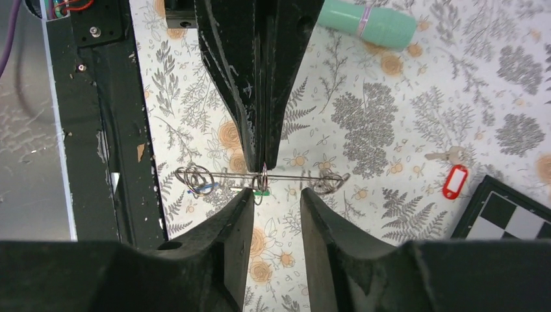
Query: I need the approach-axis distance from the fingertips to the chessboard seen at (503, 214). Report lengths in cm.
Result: 8.8 cm
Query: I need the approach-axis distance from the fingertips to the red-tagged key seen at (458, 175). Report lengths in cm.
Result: 14.1 cm
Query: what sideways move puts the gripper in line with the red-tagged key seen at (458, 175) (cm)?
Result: right 24.1 cm
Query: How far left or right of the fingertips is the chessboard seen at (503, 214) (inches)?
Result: right 11.2 in
